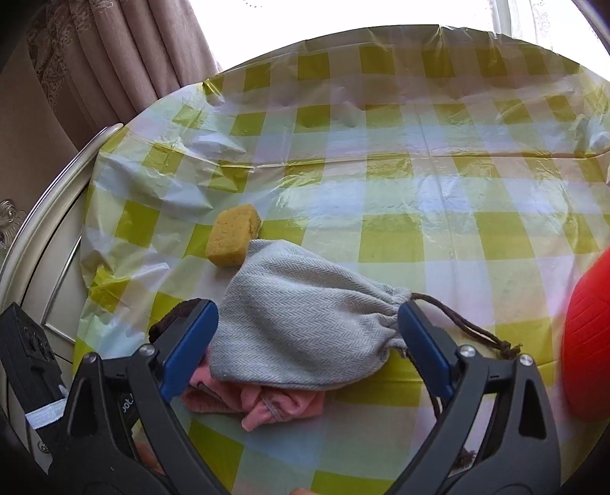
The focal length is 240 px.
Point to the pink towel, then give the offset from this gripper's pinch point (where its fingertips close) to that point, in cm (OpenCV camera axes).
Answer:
(267, 403), offset (-2.5, 5.9, -2.1)

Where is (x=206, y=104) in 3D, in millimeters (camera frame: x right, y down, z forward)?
(-199, -260, 373)

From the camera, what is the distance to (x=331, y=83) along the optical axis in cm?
33.0

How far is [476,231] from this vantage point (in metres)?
0.170

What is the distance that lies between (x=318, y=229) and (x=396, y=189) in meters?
0.093

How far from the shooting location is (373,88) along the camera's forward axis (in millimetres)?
315

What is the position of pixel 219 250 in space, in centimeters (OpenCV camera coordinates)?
(-8.6, 1.3, 21.6)

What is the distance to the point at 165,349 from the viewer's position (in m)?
0.067

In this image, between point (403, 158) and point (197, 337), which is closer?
point (197, 337)

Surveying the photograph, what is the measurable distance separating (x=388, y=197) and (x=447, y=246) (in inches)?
3.28

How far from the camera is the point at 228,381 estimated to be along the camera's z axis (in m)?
0.120

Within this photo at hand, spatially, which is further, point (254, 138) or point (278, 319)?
point (254, 138)

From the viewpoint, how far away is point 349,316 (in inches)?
4.64

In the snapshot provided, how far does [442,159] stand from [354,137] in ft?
0.421

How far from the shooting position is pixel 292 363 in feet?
0.365

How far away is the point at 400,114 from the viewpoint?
30.3cm

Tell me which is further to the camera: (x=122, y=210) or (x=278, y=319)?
(x=122, y=210)

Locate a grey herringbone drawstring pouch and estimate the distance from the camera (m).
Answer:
[301,327], 0.114 m

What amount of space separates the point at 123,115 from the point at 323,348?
18.52 inches
